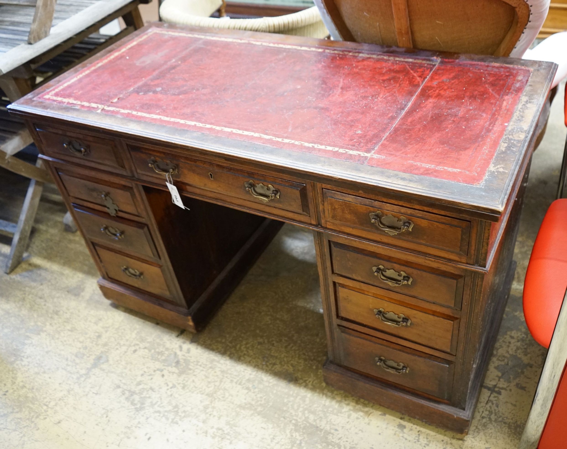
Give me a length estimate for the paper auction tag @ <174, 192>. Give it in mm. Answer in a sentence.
The true length of the paper auction tag @ <174, 192>, not its pixel size, is 90 mm.
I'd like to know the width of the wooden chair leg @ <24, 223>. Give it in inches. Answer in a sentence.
The true width of the wooden chair leg @ <24, 223> is 2.0 in.
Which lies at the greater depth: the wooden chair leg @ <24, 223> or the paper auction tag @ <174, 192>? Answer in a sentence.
Between the wooden chair leg @ <24, 223> and the paper auction tag @ <174, 192>, the more distant from the lens is the wooden chair leg.
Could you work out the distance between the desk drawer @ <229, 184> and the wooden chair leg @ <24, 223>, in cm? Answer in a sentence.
A straight line from the desk drawer @ <229, 184> to the wooden chair leg @ <24, 223> would be 113.7 cm long.
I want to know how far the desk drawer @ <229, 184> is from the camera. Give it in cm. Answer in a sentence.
The desk drawer @ <229, 184> appears at a camera distance of 190.7 cm.
